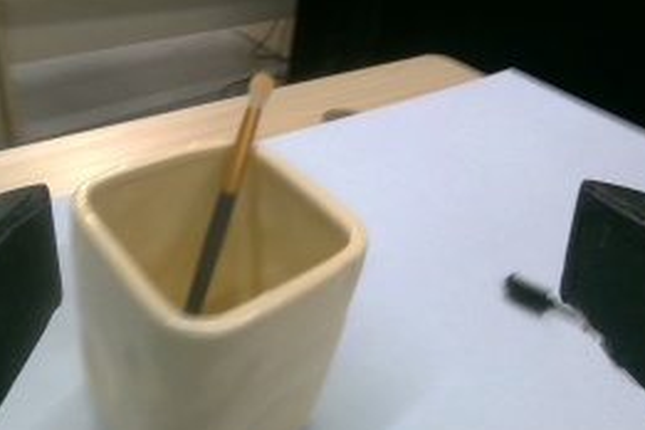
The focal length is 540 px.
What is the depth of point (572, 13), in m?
1.081
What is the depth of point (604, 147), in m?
0.494
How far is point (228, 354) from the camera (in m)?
0.148
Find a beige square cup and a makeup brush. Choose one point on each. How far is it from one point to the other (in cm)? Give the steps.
Beige square cup: pixel (208, 379), depth ≈ 15.0 cm
Makeup brush: pixel (263, 85), depth ≈ 21.1 cm
Gap in the image plane ≈ 9.3 cm
Depth gap = 21.1 − 15.0 = 6.1 cm
Distance = √(gap in the image plane² + depth gap²) = √(9.3² + 6.1²) = 11.1 cm
